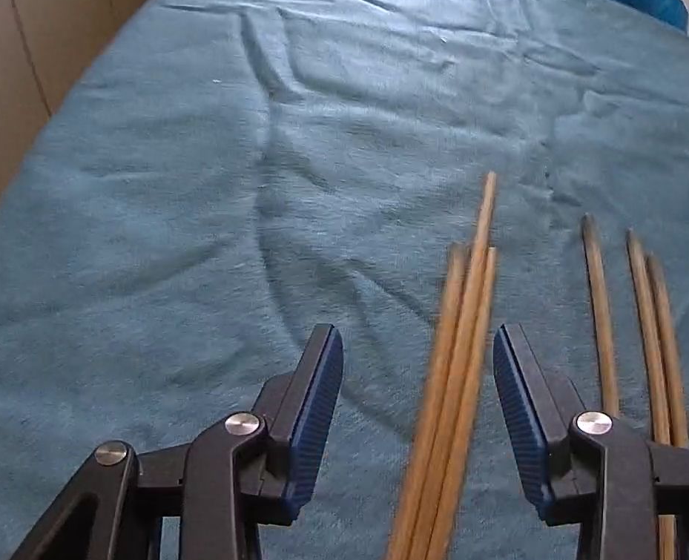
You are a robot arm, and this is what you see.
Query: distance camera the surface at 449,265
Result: 0.211 metres.
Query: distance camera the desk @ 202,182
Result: 0.219 metres.
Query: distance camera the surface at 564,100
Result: 0.290 metres.
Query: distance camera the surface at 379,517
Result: 0.156 metres.
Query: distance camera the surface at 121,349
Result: 0.175 metres.
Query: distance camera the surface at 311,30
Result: 0.292 metres.
